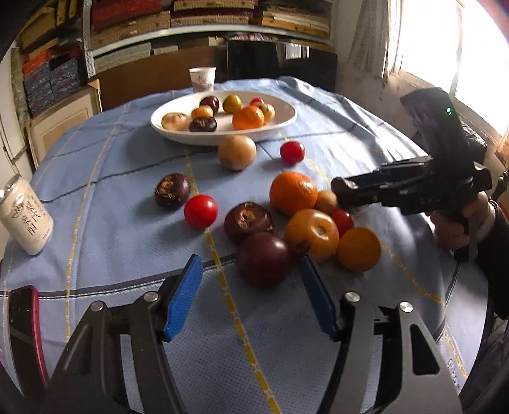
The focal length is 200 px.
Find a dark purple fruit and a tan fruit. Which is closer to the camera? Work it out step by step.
Dark purple fruit: pixel (262, 260), depth ≈ 12.4 cm
Tan fruit: pixel (236, 152), depth ≈ 21.0 cm
Compare the depths: 12.4 < 21.0
Closer to the camera: dark purple fruit
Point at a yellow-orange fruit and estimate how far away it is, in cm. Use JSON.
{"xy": [311, 233], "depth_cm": 13.6}
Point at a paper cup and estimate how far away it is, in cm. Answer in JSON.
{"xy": [203, 79], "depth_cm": 41.4}
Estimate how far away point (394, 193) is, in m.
0.14
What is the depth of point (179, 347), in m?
0.10
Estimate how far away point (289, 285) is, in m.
0.14
